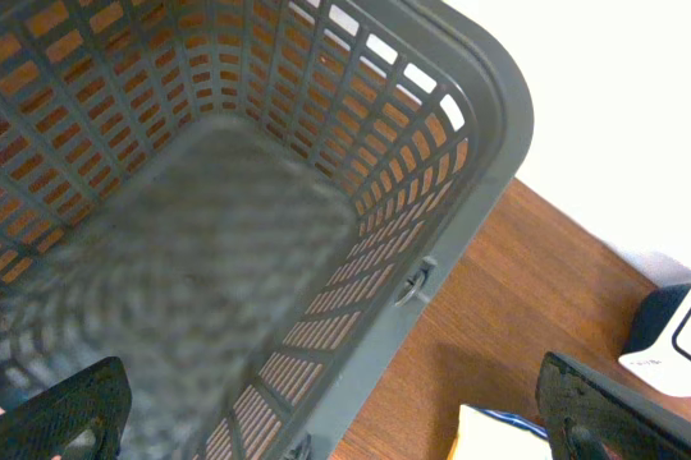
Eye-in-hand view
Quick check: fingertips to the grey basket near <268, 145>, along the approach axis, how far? 41.6 centimeters
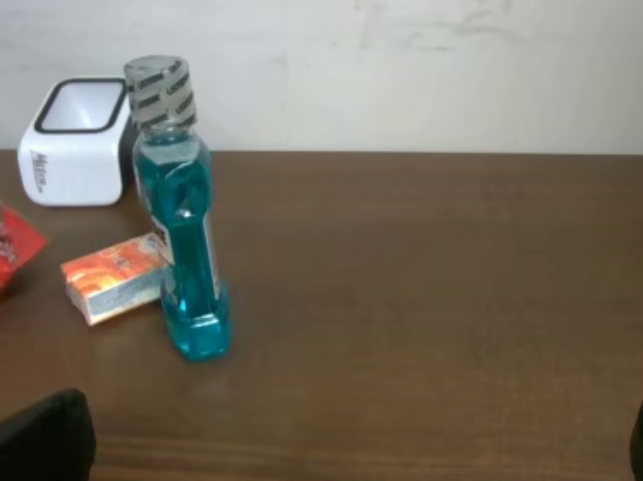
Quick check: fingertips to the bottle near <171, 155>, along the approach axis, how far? 19.4 centimeters
